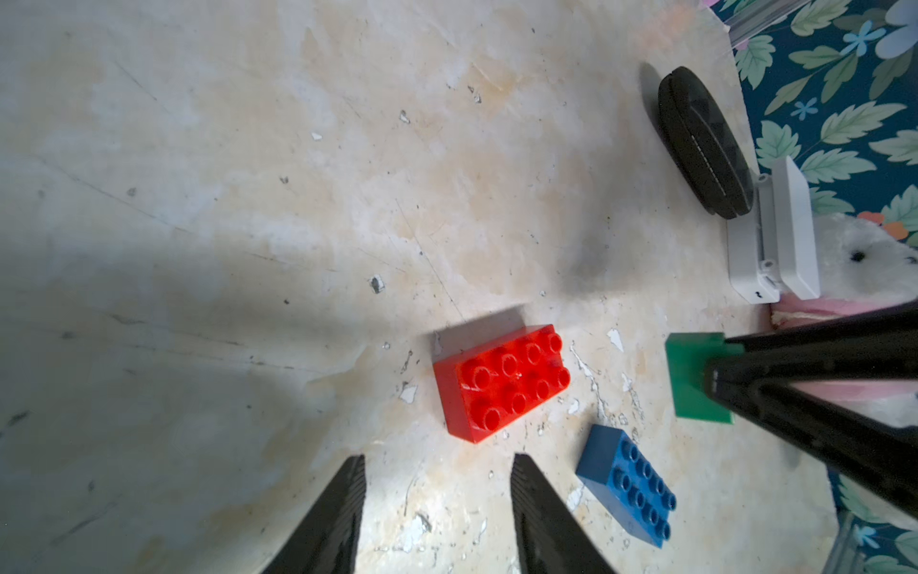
**As the wrist camera sees it, which direction, left or right, takes the gripper away from contact with the blue brick @ <627, 489>?**
left

**After giving the photo a quarter turn to the left, is the gripper above or below the blue brick @ <627, 489>?**
below

